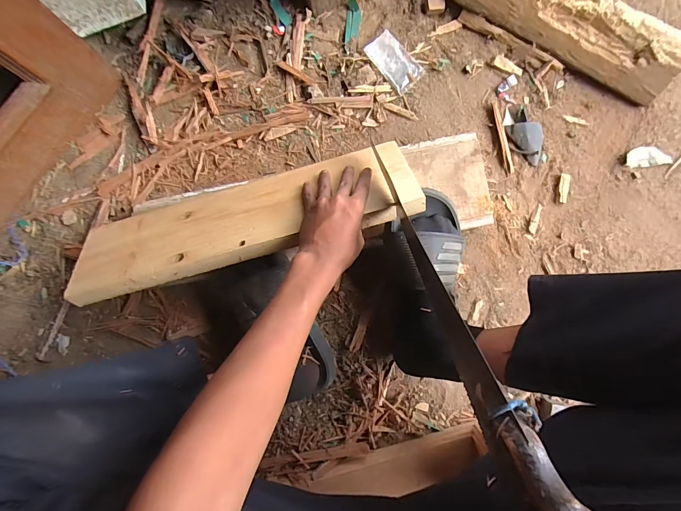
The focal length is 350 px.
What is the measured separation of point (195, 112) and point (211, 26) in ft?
0.505

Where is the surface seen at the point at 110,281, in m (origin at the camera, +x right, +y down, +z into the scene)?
(-0.295, 0.033, 0.450)

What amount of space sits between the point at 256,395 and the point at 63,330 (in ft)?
1.700

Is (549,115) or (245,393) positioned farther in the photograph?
(549,115)

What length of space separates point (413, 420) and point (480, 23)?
25.72 inches

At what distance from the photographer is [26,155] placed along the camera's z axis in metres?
0.565

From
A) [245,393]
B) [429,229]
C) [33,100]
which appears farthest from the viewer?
[33,100]

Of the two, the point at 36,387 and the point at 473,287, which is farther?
the point at 473,287

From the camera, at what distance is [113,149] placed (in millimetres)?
612

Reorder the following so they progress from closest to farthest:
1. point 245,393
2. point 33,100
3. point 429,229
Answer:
point 245,393, point 429,229, point 33,100

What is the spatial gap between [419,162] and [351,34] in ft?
0.918

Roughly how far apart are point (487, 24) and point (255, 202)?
48.3 cm

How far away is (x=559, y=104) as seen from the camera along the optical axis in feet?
1.890

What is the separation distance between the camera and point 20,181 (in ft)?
1.933

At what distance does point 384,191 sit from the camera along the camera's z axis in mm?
436

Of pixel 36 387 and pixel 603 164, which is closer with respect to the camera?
pixel 36 387

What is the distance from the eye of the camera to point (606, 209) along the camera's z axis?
1.839ft

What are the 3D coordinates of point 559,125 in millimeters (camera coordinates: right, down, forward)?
(358, -212, 574)

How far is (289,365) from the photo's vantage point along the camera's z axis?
0.302 metres

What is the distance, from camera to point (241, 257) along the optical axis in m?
0.438

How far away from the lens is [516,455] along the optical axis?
219mm

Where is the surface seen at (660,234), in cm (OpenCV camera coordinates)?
(50.2, -3.3, 55.1)

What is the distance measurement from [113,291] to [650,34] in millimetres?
840
